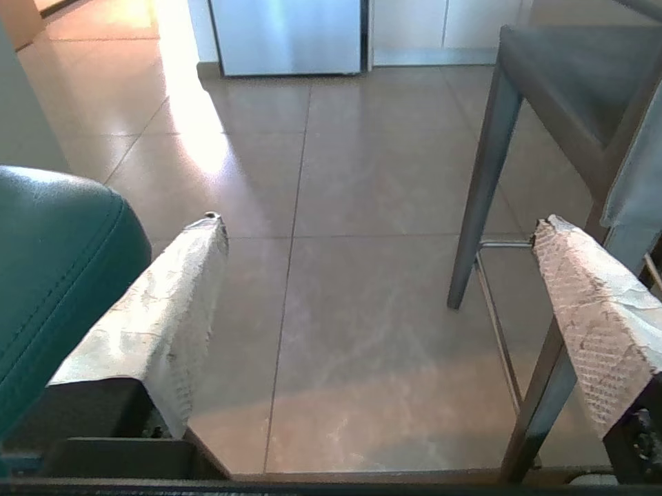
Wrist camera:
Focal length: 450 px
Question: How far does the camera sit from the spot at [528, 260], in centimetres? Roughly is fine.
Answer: roughly 108 cm

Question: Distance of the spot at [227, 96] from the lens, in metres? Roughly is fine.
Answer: roughly 1.86 m

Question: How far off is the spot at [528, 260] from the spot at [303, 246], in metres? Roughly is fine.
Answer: roughly 0.55 m

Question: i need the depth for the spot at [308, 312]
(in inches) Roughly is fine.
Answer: roughly 38 in

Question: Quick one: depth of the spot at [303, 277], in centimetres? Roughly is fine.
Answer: roughly 105 cm

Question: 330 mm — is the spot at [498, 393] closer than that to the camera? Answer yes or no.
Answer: no

